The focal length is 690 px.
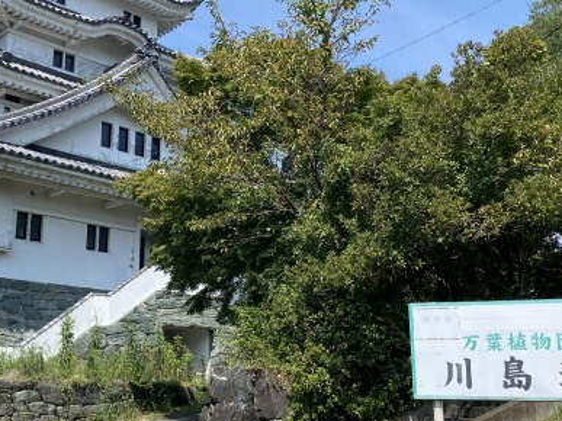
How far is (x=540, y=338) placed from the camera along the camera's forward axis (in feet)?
23.0

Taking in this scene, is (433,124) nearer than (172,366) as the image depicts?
Yes

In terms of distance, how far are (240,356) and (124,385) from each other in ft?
21.2

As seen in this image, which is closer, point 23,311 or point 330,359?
point 330,359

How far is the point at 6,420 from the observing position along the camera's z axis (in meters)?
12.7

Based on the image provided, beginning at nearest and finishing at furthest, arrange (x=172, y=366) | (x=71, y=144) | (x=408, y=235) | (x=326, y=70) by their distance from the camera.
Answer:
(x=408, y=235) → (x=326, y=70) → (x=172, y=366) → (x=71, y=144)

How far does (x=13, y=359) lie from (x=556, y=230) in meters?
10.7

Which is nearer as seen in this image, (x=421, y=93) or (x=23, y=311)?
(x=421, y=93)

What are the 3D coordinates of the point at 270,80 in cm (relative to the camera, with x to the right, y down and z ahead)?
(-15, -181, 965)

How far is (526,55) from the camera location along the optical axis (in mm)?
9117

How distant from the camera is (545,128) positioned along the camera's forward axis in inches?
311

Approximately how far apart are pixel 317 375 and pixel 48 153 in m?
13.8

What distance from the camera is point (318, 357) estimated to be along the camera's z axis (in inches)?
340

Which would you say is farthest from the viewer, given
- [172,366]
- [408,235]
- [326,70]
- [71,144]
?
[71,144]

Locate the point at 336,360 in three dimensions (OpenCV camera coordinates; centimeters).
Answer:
(66, 183, 855)

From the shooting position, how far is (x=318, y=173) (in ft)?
30.6

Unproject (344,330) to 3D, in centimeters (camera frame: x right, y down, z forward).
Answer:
(79, 151, 887)

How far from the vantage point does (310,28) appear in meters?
10.1

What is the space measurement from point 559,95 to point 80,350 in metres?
11.6

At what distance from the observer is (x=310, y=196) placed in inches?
385

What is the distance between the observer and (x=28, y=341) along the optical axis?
15232 millimetres

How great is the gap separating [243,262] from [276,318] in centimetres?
210

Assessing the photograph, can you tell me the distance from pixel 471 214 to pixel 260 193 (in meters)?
2.85
